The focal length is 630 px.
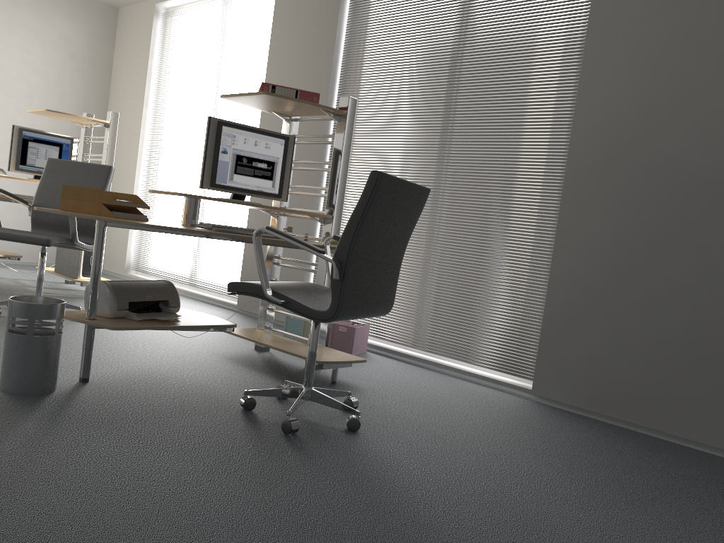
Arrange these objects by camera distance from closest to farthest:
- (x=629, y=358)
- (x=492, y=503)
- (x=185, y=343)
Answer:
(x=492, y=503) < (x=629, y=358) < (x=185, y=343)

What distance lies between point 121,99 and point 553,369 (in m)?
5.68

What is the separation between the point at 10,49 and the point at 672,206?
6.37 meters

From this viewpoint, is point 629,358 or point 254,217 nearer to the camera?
point 629,358

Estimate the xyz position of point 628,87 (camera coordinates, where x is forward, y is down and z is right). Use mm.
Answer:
(3338, -981, 1421)

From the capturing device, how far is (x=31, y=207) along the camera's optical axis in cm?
427

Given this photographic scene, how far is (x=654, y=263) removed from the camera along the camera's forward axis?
321cm

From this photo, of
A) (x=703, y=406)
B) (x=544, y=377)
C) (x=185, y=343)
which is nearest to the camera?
(x=703, y=406)

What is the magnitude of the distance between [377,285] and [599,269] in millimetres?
1462

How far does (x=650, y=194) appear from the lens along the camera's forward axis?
324cm

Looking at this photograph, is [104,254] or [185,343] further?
[104,254]

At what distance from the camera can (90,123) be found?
553 cm

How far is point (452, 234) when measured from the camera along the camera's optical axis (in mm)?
4106

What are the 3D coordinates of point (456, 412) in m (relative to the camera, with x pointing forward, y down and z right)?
(3.09, 0.70, 0.47)

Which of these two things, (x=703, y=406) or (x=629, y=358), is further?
(x=629, y=358)

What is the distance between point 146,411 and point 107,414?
15 centimetres

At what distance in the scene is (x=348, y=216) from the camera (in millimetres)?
4743

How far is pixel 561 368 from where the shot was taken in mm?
3509

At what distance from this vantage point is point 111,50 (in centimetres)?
714

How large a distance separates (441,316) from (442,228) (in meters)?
0.59

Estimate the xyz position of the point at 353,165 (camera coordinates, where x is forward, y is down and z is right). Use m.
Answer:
(4.72, -0.80, -0.07)

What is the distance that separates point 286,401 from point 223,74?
158 inches

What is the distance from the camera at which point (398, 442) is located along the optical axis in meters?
2.51
